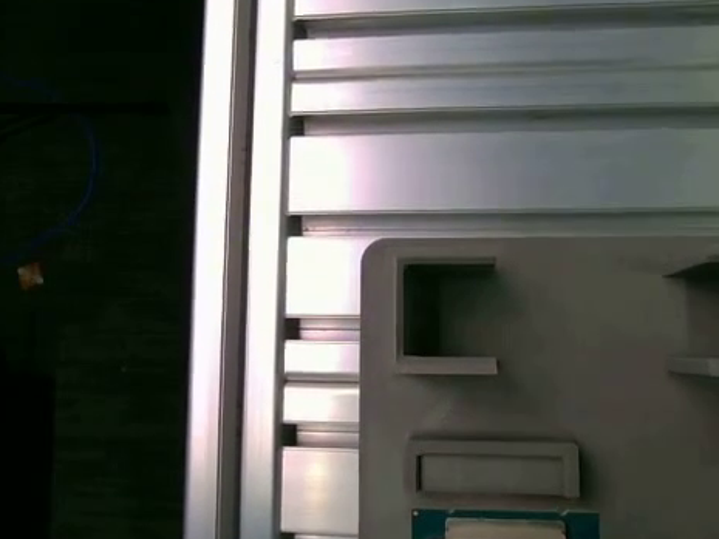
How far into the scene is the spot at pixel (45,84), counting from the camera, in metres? It's about 1.21 metres away.
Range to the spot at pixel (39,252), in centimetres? Roughly 116 centimetres.
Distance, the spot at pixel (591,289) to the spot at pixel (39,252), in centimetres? ~117 centimetres
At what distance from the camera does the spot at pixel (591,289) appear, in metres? It's roughly 0.21 metres from the lens.
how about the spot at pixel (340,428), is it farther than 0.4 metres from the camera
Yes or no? no
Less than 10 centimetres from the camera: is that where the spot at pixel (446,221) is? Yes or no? no
